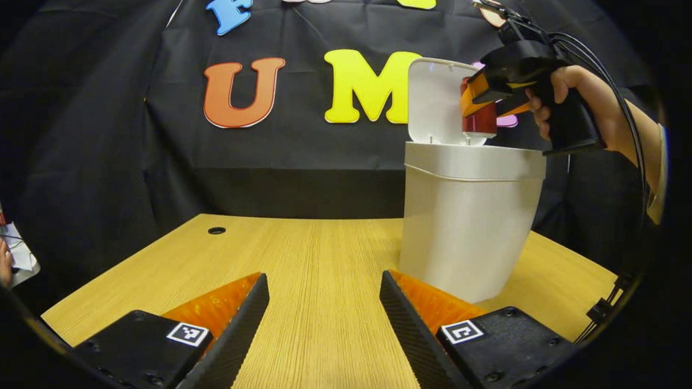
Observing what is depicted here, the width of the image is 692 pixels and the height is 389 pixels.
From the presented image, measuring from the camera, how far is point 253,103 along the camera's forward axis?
26.14 inches

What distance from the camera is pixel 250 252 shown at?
18.60 inches

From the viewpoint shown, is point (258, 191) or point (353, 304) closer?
point (353, 304)

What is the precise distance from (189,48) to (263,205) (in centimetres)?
75.1

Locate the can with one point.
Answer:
(478, 118)

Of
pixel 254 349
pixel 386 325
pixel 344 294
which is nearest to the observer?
pixel 254 349

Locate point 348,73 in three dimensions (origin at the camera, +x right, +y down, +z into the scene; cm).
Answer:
(1.5, -43.9, 65.8)

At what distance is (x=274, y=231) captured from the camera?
0.60m

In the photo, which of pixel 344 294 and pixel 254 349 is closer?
pixel 254 349

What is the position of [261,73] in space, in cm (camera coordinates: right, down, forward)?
(-27.8, -45.8, 64.7)

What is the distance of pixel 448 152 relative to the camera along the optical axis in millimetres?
240

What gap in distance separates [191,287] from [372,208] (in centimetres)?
55.0

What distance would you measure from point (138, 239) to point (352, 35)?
1.14 m

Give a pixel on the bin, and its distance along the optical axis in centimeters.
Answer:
[468, 227], 24.9 centimeters

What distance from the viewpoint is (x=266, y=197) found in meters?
0.71

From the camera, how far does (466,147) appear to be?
224mm

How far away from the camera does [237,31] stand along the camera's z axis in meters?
0.59

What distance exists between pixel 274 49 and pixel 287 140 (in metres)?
0.39

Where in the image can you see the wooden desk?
(315, 293)

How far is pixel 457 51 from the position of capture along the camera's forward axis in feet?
2.09
